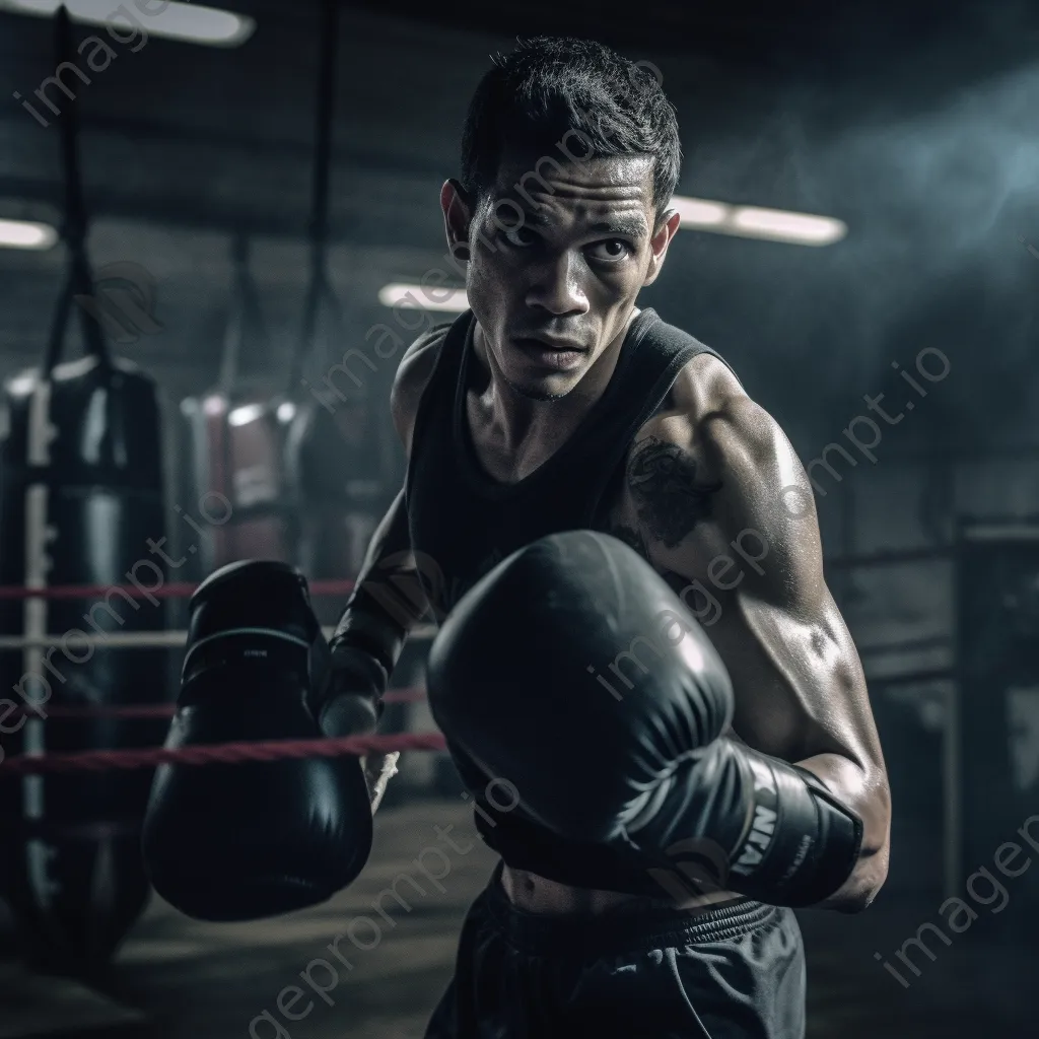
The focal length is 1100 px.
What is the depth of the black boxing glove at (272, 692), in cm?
115.0
